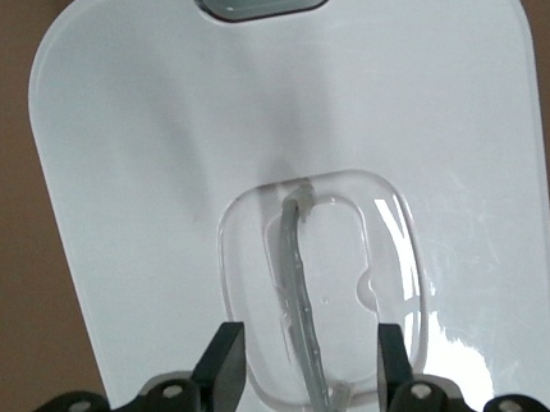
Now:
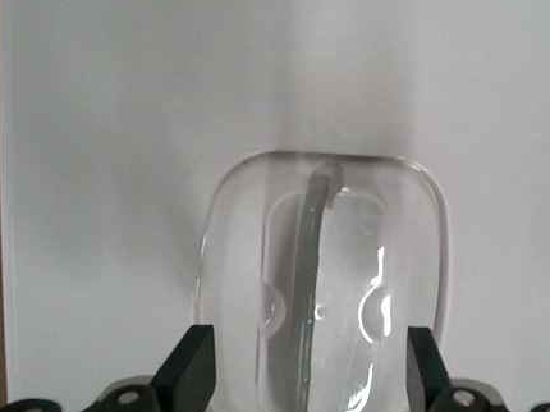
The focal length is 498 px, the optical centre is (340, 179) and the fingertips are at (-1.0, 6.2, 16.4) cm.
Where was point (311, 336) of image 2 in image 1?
[312, 323]
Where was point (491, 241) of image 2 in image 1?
[447, 215]
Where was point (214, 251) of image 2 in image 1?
[231, 267]
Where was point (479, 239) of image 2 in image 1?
[436, 216]
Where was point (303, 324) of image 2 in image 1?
[304, 316]
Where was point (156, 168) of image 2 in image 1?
[172, 218]
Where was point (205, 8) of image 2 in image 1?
[176, 92]
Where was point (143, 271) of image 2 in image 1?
[182, 292]
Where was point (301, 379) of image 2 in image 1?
[311, 357]
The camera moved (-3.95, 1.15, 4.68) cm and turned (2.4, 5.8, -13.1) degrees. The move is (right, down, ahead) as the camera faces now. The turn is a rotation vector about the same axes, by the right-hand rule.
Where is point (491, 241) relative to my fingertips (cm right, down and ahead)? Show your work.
Same point in image 1: (447, 215)
Lens distortion: small
Without the rotation = (447, 215) rotated by (-2.4, -5.8, 13.1) degrees = (383, 253)
Disparity in x = 383 - 491 = -108 px
Pixels from centre = 383 - 340 = 43 px
Depth = (focal length * move right - pixels from centre * move ahead) / disparity = (498 * (-3.95) - 43 * 4.68) / (-108) = (-1967.1 - 201.24) / (-108) = -2168.34 / (-108) = 20.1 cm
Right of the camera = (x - centre x) * depth / focal length = (491 - 340) * 20.1 / 498 = 6.1 cm
Down from the camera = (y - centre y) * depth / focal length = (241 - 179) * 20.1 / 498 = 2.5 cm
From the fingertips = (right, down, depth) - fingertips = (6.1, 2.5, 20.1) - (-1.0, 6.2, 16.4) = (7.1, -3.7, 3.7) cm
Between the fingers? no
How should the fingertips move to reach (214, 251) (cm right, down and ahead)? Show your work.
Same point in image 1: (231, 267)
Lens distortion: small
Without the rotation = (231, 267) rotated by (-2.4, -5.8, 13.1) degrees = (156, 257)
Disparity in x = 156 - 214 = -58 px
Pixels from centre = 156 - 340 = -184 px
Depth = (focal length * move right - pixels from centre * move ahead) / disparity = (498 * (-3.95) - (-184) * 4.68) / (-58) = (-1967.1 - (-861.12)) / (-58) = -1105.98 / (-58) = 19.1 cm
Right of the camera = (x - centre x) * depth / focal length = (214 - 340) * 19.1 / 498 = -4.8 cm
Down from the camera = (y - centre y) * depth / focal length = (251 - 179) * 19.1 / 498 = 2.8 cm
From the fingertips = (right, down, depth) - fingertips = (-4.8, 2.8, 19.1) - (-1.0, 6.2, 16.4) = (-3.8, -3.4, 2.7) cm
Between the fingers? no
